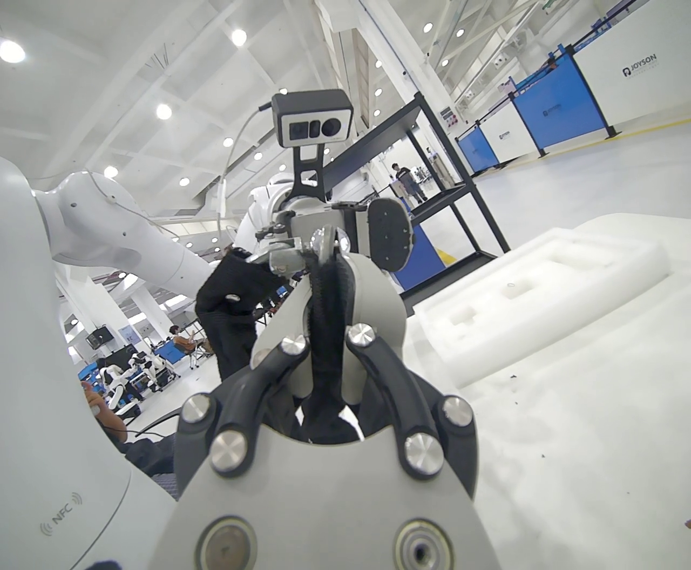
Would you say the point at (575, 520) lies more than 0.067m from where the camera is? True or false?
True
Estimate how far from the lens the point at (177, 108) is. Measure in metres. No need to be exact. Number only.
3.8
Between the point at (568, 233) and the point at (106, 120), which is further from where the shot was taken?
point at (106, 120)
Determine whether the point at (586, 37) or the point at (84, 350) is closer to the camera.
point at (586, 37)
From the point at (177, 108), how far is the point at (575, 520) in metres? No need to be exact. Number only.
5.3
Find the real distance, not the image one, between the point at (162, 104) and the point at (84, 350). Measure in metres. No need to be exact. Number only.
4.4
